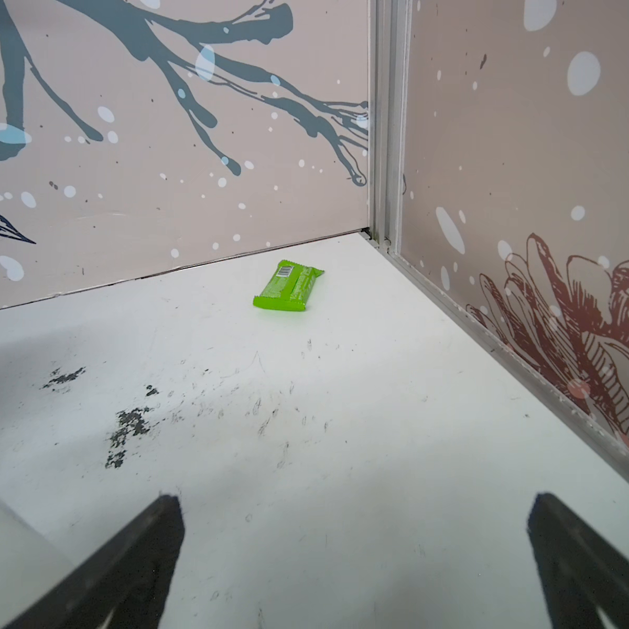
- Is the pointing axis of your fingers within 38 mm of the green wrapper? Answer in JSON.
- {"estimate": false}
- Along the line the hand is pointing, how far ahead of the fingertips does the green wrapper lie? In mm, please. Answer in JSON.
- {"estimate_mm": 277}
